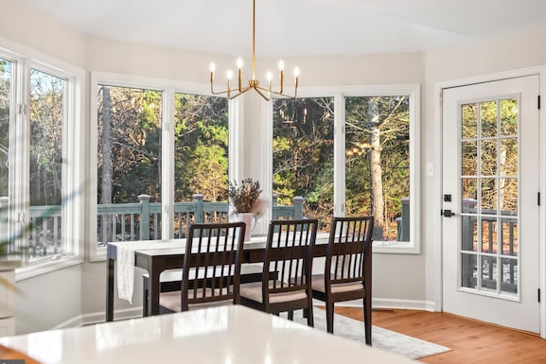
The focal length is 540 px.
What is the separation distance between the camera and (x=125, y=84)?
4.84 metres

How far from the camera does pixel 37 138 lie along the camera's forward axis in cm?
410

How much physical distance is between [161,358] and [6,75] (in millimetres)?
3367

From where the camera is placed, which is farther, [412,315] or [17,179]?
[412,315]

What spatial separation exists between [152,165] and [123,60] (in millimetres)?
990

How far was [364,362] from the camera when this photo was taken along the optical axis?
1.01 m

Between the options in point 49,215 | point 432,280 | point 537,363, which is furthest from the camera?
point 432,280

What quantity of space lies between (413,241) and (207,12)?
2905 millimetres

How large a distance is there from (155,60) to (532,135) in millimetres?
3333

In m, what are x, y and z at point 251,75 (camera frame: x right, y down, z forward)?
(-0.22, -1.10, 5.55)

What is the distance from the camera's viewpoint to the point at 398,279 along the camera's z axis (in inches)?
209

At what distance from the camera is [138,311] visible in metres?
4.89

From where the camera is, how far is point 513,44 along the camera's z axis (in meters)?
4.59

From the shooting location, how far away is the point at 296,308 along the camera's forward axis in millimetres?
3677

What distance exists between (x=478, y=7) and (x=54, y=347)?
3879mm

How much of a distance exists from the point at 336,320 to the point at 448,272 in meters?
1.17

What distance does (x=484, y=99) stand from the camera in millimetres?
4812

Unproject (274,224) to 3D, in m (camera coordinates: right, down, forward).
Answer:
(0.01, 0.28, 3.50)

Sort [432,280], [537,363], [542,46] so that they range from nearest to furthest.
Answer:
1. [537,363]
2. [542,46]
3. [432,280]

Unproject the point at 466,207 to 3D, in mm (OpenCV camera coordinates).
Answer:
(1752, 232, 4952)

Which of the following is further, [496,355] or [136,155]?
[136,155]

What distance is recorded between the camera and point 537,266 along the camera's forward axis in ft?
14.5
